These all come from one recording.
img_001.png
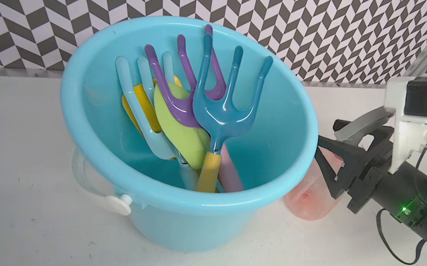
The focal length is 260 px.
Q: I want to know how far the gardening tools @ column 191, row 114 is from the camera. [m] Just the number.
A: 0.301
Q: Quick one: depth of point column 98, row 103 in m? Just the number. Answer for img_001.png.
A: 0.252
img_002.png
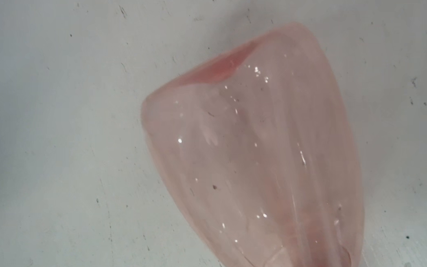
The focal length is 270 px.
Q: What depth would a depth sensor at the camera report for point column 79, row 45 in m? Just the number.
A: 0.216
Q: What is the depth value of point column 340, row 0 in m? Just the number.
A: 0.151
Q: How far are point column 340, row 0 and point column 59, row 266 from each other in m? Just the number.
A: 0.270
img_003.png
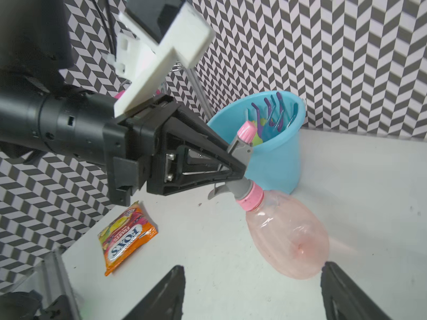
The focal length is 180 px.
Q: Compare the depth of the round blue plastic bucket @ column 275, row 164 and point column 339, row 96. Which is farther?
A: point column 339, row 96
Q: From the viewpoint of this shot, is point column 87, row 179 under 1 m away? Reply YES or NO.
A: YES.
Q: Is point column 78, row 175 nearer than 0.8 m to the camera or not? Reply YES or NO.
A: YES.
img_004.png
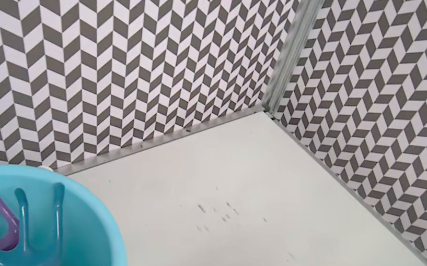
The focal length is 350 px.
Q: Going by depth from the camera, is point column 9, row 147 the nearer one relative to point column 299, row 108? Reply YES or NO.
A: YES.
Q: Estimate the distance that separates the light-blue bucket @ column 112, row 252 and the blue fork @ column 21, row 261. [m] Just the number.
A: 0.092
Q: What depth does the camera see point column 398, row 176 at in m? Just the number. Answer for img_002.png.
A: 0.146
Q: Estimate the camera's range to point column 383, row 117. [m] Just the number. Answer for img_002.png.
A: 0.147
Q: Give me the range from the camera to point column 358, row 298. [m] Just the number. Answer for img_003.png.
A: 0.056
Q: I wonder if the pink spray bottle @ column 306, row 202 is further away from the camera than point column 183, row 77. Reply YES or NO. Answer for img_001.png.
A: YES.
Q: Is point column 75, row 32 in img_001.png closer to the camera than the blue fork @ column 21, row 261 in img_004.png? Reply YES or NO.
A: NO.
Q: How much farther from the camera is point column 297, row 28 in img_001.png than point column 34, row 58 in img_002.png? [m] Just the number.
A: 0.312
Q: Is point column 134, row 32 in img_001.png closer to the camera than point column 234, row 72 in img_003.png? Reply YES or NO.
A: YES.
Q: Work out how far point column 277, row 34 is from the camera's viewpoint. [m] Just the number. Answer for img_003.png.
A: 0.457
